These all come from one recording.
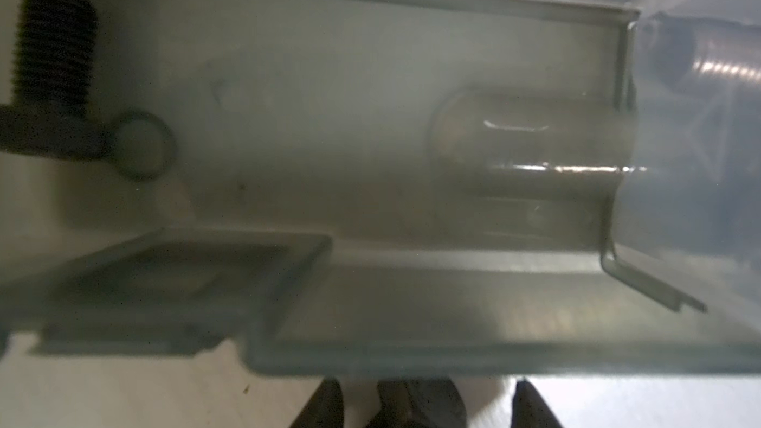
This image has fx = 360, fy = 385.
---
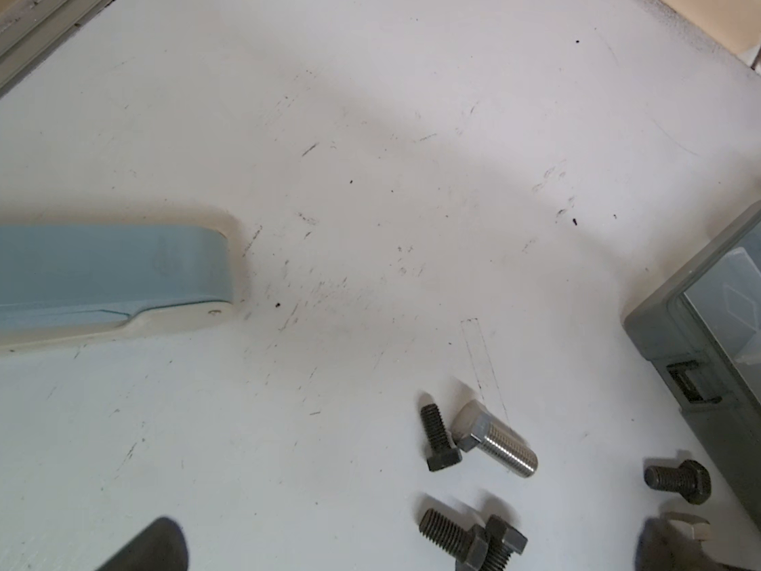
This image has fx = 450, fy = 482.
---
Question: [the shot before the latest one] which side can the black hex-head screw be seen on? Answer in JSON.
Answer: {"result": "left"}

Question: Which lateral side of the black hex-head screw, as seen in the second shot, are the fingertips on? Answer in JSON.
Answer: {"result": "left"}

